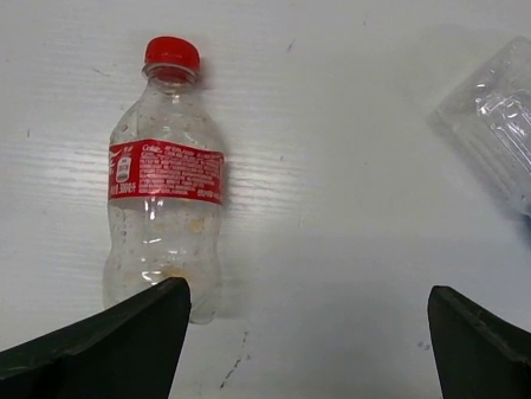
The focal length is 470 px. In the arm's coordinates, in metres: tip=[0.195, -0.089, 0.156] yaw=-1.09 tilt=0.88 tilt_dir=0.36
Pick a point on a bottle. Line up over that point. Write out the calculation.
Bottle: at (166, 141)
Going straight down, the gripper lands at: (282, 264)
Offset right in the image ≈ -0.061 m
Offset up in the image ≈ 0.065 m
Image right, in the arm's axes = (cos(yaw), sin(yaw)) = (cos(-1.09), sin(-1.09)) = (0.462, -0.887)
Image up, in the arm's axes = (-sin(yaw), cos(yaw)) = (0.887, 0.462)
Move = offset right * image right + offset up * image up = -0.061 * (0.462, -0.887) + 0.065 * (0.887, 0.462) = (0.029, 0.084) m
Goal = tip + move = (0.195, -0.089) + (0.029, 0.084) = (0.224, -0.005) m
Distance to move = sqrt(0.029^2 + 0.084^2) = 0.089 m
Lined up before the move (within 0.02 m)? 0.089 >= 0.02, so no
